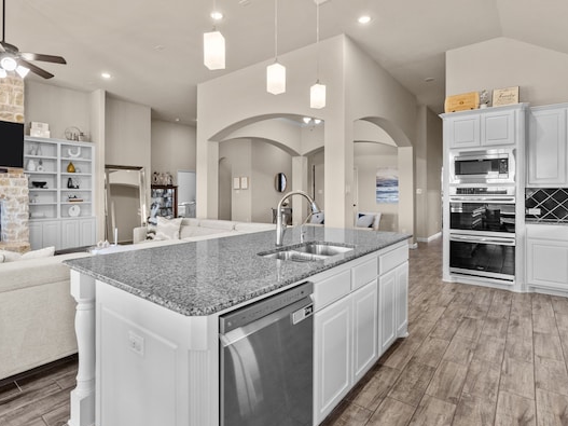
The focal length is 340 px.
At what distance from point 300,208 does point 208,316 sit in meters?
8.82

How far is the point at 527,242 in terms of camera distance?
14.4ft

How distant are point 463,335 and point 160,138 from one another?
28.5 feet

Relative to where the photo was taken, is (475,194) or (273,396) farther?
(475,194)

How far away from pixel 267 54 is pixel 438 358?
464cm

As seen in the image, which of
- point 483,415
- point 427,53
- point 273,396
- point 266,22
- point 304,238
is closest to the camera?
point 273,396

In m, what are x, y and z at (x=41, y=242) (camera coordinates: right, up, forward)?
(-4.81, -0.58, 6.51)

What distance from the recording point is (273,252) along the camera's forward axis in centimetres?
219

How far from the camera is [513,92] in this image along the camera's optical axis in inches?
177

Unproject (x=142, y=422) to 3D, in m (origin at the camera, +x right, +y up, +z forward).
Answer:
(-0.57, -0.83, 1.34)

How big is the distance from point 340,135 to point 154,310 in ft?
13.1

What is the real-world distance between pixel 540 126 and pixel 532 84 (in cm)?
68

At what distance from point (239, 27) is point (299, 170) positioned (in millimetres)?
6039

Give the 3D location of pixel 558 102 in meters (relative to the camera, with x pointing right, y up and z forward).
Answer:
(3.47, 1.40, 4.57)

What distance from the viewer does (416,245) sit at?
26.1 feet

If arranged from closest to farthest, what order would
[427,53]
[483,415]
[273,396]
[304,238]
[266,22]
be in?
[273,396], [483,415], [304,238], [266,22], [427,53]

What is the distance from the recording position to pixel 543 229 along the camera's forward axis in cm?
428

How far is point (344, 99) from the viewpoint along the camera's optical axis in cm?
472

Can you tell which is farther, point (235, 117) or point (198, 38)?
point (235, 117)

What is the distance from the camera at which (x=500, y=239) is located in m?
4.49

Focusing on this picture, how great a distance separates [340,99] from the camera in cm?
475

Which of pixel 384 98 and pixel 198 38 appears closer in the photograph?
pixel 198 38

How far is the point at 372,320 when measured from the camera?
2285 millimetres
